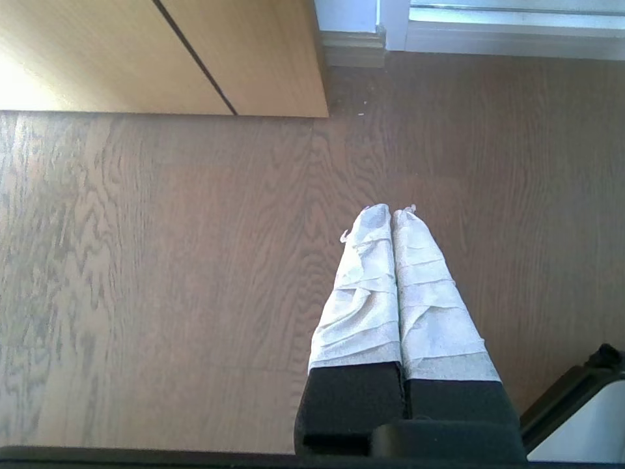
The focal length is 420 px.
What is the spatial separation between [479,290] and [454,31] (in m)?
0.430

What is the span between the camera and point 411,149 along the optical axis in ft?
2.348

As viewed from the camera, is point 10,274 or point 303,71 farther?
point 10,274

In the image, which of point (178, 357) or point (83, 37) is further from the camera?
point (178, 357)

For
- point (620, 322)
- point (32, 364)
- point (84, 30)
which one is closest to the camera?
point (84, 30)

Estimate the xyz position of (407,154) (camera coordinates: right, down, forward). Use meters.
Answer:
(0.163, -0.136, 0.715)

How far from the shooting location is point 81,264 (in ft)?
2.444

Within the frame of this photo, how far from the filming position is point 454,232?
684mm

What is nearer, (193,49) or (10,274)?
(193,49)

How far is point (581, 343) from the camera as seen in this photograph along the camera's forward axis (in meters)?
0.630

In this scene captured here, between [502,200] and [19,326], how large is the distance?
831 millimetres

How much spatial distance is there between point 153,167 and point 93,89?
14.6 centimetres

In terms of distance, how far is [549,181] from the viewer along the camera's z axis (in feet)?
2.228

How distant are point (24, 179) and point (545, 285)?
0.904 m

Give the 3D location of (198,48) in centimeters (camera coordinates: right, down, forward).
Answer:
(-14.2, -23.5, 55.1)

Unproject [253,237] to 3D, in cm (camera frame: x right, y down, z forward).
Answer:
(-9.7, 0.5, 71.9)

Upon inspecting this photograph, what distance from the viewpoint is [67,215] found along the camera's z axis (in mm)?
762

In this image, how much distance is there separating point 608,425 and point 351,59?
0.641 m

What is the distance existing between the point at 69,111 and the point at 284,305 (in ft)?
1.692

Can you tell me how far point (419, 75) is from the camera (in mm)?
736

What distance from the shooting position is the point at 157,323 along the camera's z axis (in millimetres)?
713

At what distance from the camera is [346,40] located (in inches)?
27.49

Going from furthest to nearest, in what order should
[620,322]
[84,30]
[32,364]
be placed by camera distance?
[32,364]
[620,322]
[84,30]
